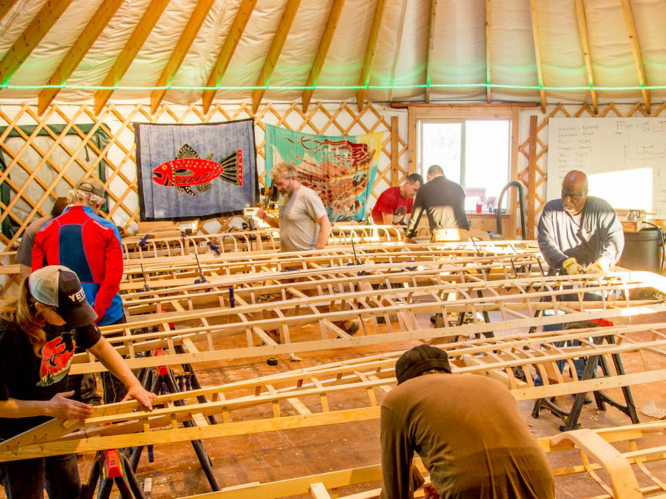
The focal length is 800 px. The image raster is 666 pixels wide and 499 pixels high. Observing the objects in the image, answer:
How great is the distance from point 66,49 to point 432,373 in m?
6.75

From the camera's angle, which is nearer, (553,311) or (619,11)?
(553,311)

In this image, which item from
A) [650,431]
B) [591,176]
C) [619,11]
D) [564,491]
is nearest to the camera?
[650,431]

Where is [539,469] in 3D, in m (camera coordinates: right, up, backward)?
(0.51, -0.55, -1.93)

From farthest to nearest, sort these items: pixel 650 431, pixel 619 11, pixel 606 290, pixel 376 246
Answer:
pixel 619 11, pixel 376 246, pixel 606 290, pixel 650 431

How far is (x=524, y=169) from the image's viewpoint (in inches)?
395

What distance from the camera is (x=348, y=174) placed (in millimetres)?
10056

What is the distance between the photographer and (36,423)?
3.00m

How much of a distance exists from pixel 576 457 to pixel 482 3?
543 cm

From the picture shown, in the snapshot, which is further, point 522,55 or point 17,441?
point 522,55

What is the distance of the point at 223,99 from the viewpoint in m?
9.42

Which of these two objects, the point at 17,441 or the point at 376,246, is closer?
the point at 17,441

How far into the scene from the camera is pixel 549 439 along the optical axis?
8.41ft

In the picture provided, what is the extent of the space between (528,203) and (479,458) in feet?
27.9

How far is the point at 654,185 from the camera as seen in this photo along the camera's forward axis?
905 cm

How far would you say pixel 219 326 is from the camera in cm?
412

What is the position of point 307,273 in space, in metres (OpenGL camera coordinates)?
(-0.16, -0.16, -5.30)

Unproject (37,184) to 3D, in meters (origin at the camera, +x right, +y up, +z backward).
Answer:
(-2.90, 0.63, -8.29)

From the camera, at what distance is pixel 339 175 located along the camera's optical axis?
32.9 ft

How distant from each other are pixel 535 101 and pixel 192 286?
6071 millimetres

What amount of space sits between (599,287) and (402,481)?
3.28 metres

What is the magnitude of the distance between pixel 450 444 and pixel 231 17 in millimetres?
6906

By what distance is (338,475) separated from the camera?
2.42 m
